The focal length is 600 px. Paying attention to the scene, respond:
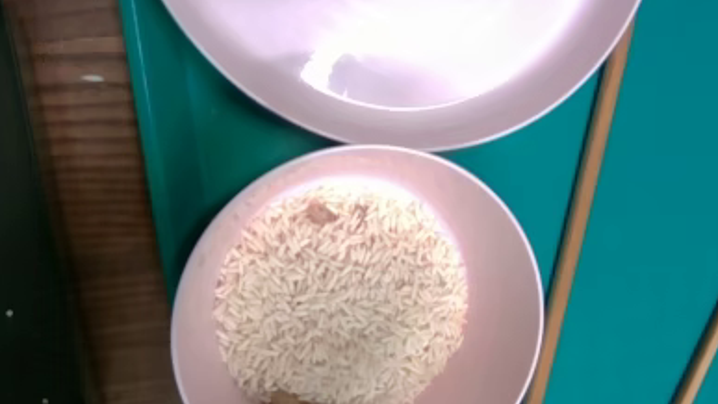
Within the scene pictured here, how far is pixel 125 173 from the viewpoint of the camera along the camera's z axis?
0.710 ft

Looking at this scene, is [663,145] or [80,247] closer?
[80,247]

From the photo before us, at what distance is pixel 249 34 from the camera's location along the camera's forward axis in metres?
0.211

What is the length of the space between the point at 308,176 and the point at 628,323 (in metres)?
0.161

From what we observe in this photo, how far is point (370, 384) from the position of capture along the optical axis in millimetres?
220

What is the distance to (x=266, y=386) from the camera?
214 millimetres

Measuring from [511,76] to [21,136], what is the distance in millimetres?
172

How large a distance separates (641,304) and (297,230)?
0.521 feet

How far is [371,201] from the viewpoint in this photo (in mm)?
215

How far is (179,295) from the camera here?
0.174 m

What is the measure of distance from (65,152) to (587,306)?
0.697 ft

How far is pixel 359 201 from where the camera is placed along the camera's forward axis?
21.4cm

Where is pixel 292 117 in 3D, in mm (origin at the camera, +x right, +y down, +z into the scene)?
(-21, -27, 201)

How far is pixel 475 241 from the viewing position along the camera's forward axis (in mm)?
214

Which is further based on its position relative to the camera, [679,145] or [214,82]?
[679,145]

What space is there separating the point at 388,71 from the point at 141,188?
0.097 m

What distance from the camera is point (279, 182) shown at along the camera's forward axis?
18.8cm

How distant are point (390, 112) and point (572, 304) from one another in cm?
11.5

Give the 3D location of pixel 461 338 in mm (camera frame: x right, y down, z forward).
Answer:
(40, 53, 230)

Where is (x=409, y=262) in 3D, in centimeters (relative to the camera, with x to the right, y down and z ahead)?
(1.9, 2.2, 22.0)
